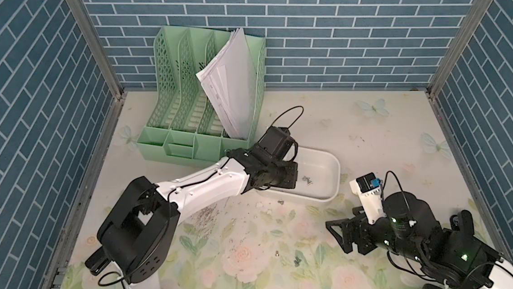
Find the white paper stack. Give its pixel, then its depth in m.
(230, 80), 0.931 m
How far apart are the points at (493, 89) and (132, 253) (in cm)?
101.4
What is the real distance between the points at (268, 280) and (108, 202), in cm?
50.1
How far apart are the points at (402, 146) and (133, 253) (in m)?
0.894
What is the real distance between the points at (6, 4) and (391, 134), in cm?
110.7
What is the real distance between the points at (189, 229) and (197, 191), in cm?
42.0
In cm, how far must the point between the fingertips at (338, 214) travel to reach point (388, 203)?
18.8
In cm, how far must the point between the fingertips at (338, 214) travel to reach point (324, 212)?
19.8
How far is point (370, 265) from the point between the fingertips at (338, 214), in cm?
21.4
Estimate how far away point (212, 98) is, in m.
0.900
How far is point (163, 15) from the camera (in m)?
1.031
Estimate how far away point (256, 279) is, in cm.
82.0
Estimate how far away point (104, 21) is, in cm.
104.6
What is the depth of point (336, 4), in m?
1.005
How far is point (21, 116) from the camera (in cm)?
77.4
